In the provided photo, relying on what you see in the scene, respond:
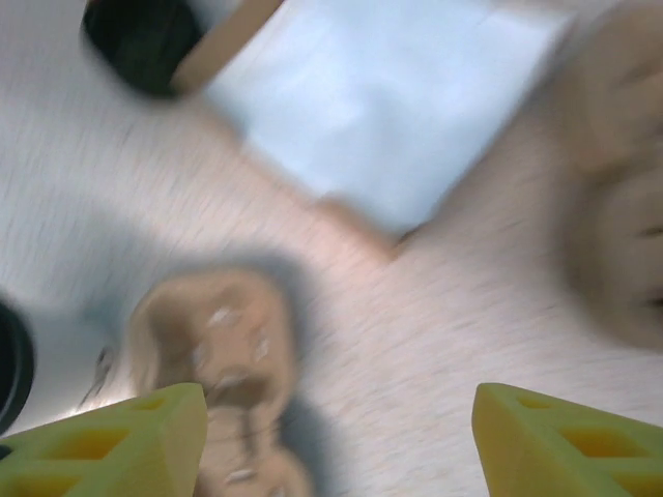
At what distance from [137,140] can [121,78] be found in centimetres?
5.1

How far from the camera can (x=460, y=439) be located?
0.281 m

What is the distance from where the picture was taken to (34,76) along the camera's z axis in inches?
14.13

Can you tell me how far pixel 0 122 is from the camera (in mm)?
350

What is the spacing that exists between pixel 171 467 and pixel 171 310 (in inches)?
8.62

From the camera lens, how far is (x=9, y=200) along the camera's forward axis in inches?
13.11

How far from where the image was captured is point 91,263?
0.318 meters

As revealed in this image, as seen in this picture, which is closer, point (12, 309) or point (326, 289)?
point (12, 309)

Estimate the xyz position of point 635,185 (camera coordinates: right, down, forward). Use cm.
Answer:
(16.6, -3.7, 22.1)

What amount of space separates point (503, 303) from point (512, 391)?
236 mm

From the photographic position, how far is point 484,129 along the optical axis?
29.0 centimetres

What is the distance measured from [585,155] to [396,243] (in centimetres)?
13.2

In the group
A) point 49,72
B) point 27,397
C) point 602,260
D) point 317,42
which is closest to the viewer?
point 27,397

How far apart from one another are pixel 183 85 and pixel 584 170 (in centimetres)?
29.0

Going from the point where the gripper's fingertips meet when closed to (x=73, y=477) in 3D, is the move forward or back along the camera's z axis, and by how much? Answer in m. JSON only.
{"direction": "back", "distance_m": 0.036}

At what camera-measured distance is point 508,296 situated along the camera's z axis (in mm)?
302

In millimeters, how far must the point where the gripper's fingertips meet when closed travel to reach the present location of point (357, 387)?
208

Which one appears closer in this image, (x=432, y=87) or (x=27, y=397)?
(x=27, y=397)

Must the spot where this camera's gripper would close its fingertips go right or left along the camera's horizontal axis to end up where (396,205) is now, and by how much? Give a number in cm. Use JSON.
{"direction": "right", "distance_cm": 4.2}

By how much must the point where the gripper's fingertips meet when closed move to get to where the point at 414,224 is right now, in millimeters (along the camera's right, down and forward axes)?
(51, -53, 166)

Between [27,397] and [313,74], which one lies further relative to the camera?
[313,74]

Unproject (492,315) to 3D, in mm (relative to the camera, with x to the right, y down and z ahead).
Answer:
(118, 46, 299)

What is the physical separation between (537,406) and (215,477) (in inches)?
10.44

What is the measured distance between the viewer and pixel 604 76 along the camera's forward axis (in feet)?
0.772

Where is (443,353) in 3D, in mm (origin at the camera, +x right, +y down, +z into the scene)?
(81, 73, 294)

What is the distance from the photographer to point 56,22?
37.1 cm

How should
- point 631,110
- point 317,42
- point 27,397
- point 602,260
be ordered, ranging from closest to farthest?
point 27,397 < point 602,260 < point 631,110 < point 317,42
